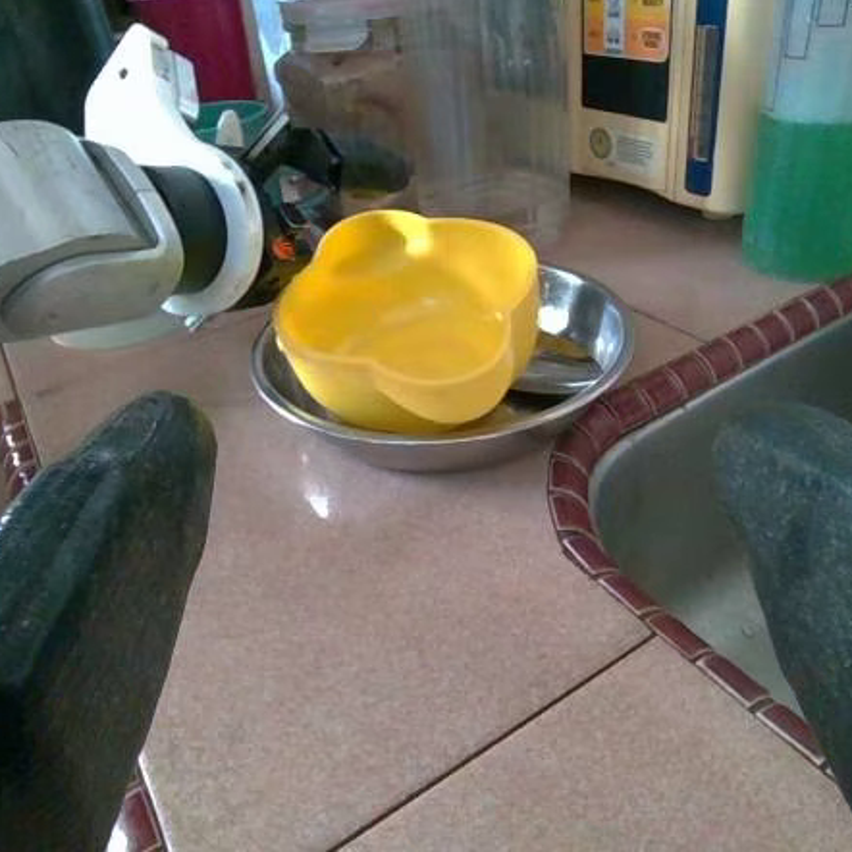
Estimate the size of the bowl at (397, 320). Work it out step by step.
True span ≈ 10.5 cm
Edge pixels: (272, 320), (536, 320)
Apparent span = 536 - 272 = 264 px
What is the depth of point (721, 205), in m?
0.432
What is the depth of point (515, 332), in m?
0.292
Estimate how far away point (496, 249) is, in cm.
33.5
